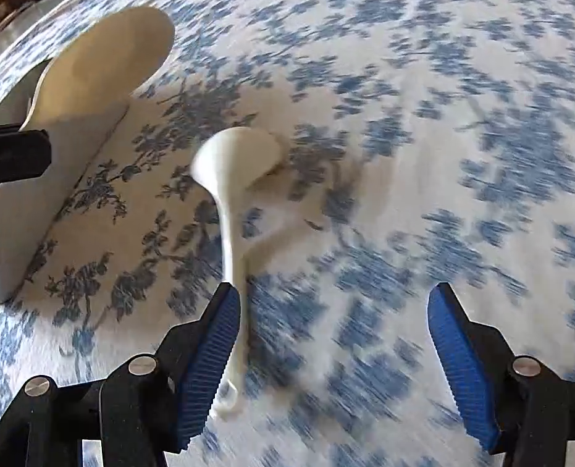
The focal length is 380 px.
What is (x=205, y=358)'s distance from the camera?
0.094 meters

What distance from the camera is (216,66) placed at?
0.302 meters

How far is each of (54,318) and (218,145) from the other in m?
0.147

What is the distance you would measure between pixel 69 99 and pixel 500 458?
220 millimetres

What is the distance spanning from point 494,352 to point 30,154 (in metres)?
0.166

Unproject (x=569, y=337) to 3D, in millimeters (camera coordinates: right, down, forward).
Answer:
(127, 52, 135)

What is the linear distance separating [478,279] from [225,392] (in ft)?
0.417

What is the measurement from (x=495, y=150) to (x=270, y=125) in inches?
5.69

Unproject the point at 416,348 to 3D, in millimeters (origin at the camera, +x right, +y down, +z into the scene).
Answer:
(54, 51, 153)

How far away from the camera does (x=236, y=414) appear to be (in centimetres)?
15.3

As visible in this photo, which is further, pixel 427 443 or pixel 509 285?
pixel 509 285

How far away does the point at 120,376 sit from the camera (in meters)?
0.078

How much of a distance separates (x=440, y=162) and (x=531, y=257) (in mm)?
76

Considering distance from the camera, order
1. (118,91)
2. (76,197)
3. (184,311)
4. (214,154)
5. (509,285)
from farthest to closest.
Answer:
(76,197)
(214,154)
(184,311)
(509,285)
(118,91)

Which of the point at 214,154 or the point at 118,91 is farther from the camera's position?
the point at 214,154

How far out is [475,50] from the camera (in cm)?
25.5

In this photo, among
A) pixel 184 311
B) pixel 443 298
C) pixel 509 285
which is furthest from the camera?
pixel 184 311

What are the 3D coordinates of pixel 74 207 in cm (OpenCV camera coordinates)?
(-15.4, -1.5, 24.4)

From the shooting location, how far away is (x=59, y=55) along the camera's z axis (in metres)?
0.106

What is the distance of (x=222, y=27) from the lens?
13.57 inches

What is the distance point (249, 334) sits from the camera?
173 millimetres

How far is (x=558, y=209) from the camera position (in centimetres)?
17.0

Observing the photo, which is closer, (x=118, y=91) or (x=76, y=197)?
(x=118, y=91)
